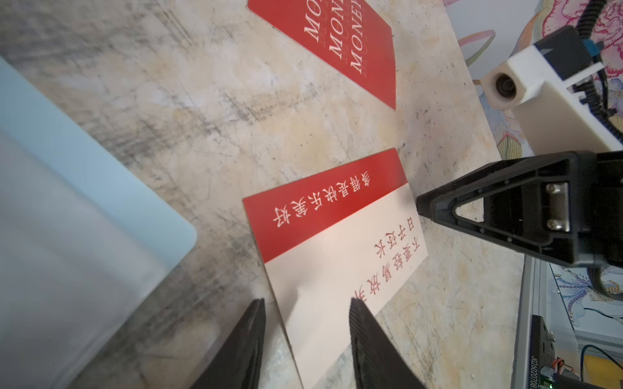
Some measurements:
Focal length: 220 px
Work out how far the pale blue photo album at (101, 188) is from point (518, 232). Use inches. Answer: ~9.2in
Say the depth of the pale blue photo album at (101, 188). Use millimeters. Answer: About 74mm from the camera.
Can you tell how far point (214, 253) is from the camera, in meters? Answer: Looks like 0.092m.
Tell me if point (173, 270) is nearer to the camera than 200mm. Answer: Yes
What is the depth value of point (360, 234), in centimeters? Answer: Approximately 14.6cm.
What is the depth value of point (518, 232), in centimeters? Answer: The camera is 15.3cm from point (518, 232).
